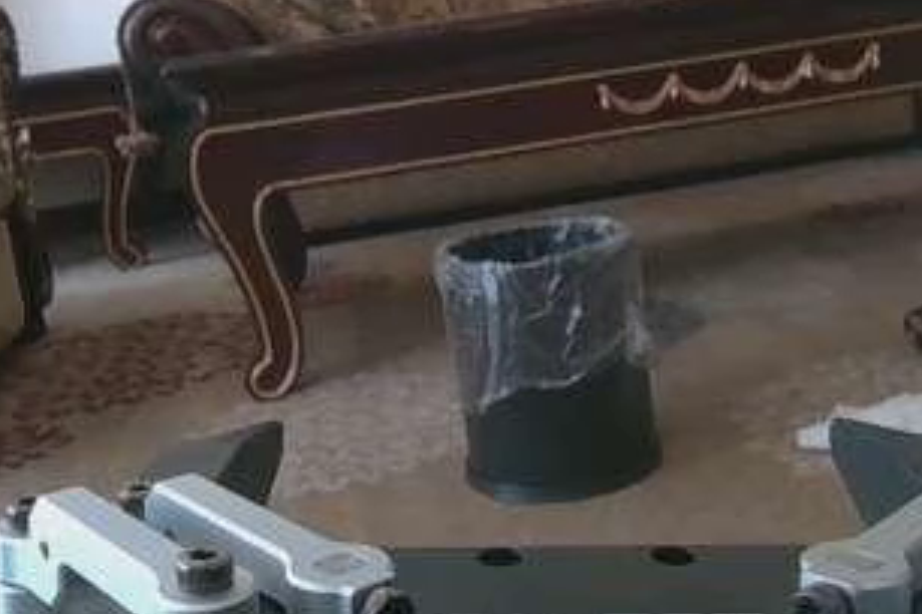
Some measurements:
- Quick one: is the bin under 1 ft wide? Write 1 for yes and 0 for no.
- 1
